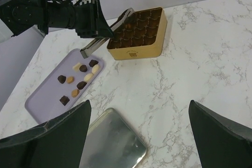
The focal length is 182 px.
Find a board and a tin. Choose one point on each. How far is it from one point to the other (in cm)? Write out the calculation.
Board: at (44, 103), depth ≈ 66.6 cm
Tin: at (135, 53), depth ≈ 59.3 cm
Gap in the image plane ≈ 37.9 cm
Depth gap = 66.6 − 59.3 = 7.3 cm
Straight-line distance = √(gap in the image plane² + depth gap²) = √(37.9² + 7.3²) = 38.6 cm
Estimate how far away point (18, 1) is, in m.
0.34
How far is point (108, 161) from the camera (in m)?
0.46
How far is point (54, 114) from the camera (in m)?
0.62
